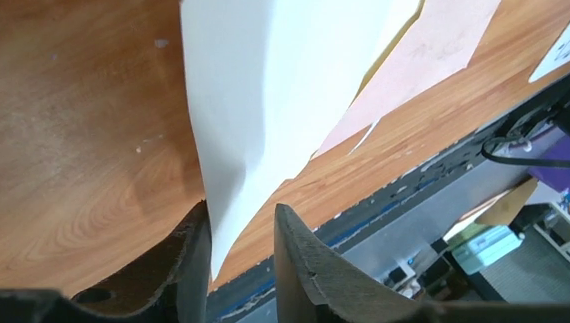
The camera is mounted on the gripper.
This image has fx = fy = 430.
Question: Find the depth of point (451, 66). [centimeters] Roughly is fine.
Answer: 25cm

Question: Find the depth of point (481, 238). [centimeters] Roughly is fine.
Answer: 348cm

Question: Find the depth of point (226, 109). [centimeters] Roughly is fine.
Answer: 14cm

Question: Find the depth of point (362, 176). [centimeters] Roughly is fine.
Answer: 31cm

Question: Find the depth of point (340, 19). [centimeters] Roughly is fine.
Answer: 15cm

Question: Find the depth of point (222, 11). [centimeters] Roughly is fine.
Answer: 12cm

